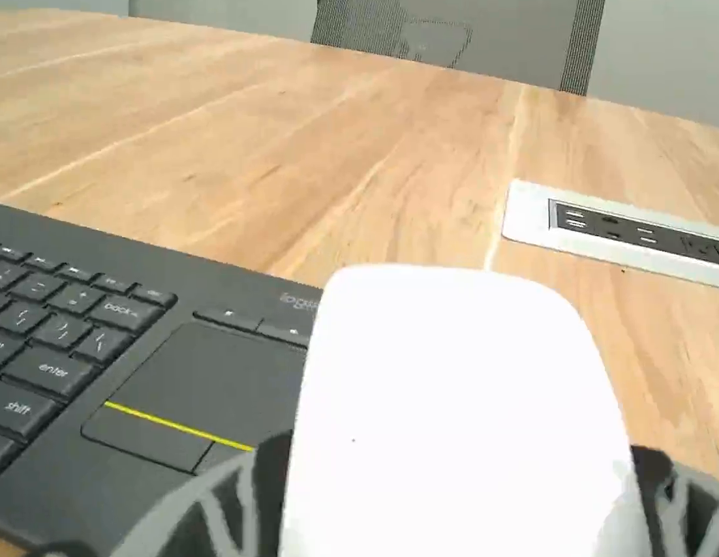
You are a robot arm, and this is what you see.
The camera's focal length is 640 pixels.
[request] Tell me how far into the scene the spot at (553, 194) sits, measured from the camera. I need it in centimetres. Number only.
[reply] 47.5
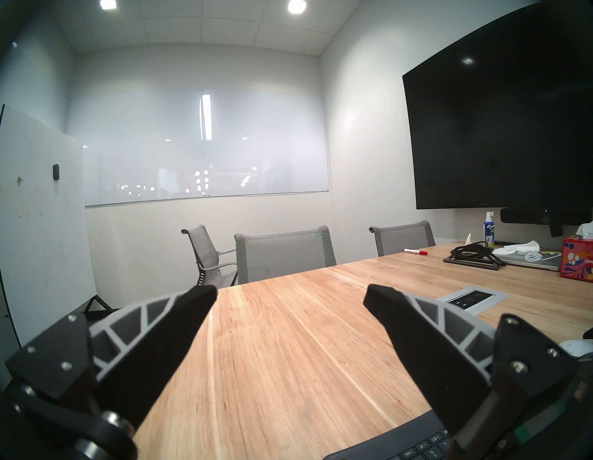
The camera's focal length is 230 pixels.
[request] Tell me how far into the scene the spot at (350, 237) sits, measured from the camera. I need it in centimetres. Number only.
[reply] 263.7
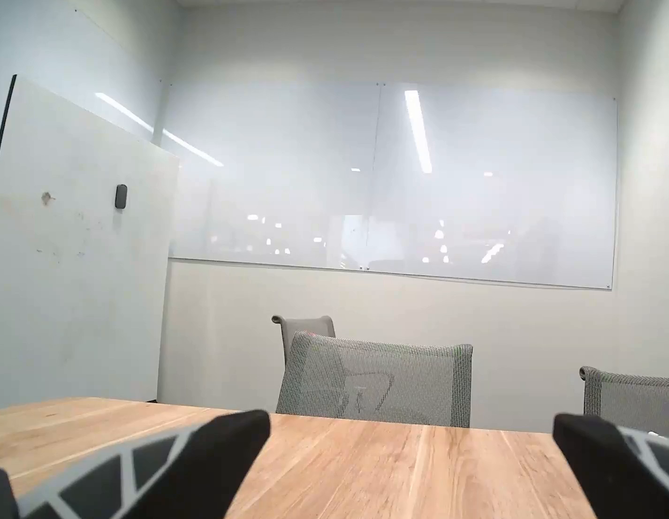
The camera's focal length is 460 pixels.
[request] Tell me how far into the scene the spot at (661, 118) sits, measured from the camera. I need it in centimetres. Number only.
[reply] 195.2
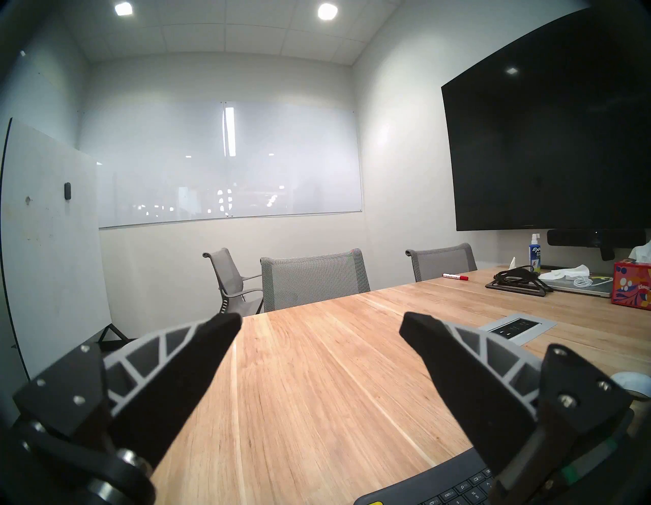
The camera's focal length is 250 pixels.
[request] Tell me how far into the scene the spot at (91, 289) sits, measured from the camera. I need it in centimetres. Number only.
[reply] 171.7
